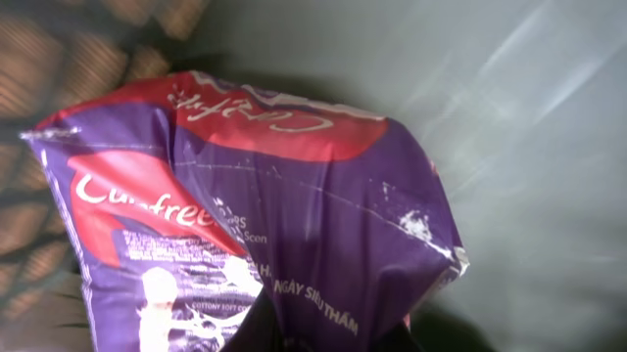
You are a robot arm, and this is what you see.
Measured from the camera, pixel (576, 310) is 15.3 cm away.
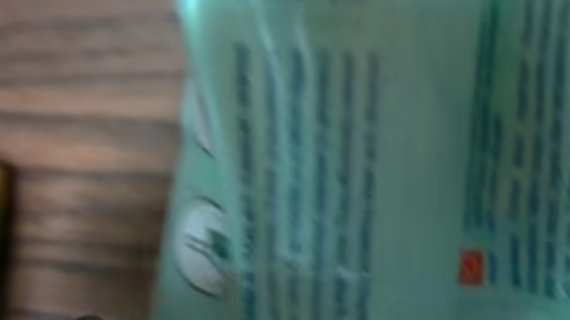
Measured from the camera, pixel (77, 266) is 11.9 cm away.
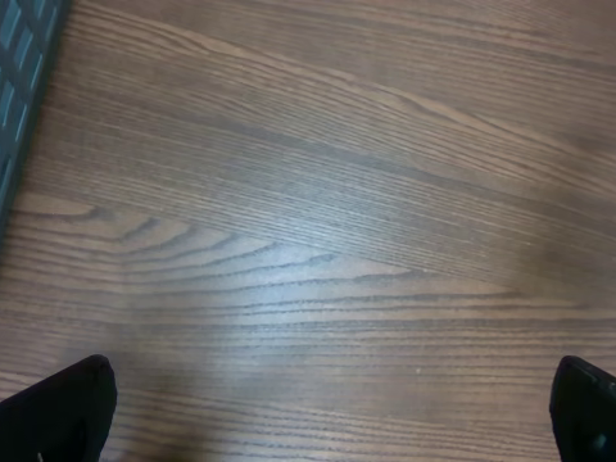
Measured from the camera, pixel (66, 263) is 29.9 cm away.
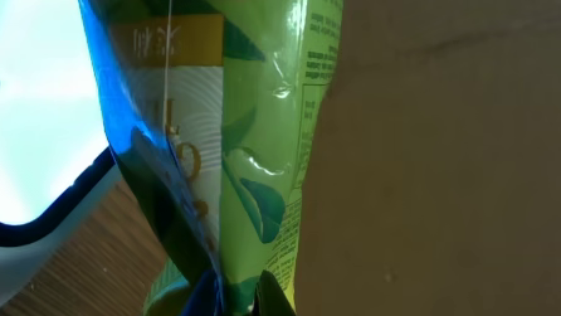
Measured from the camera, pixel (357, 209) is 30.4 cm away.
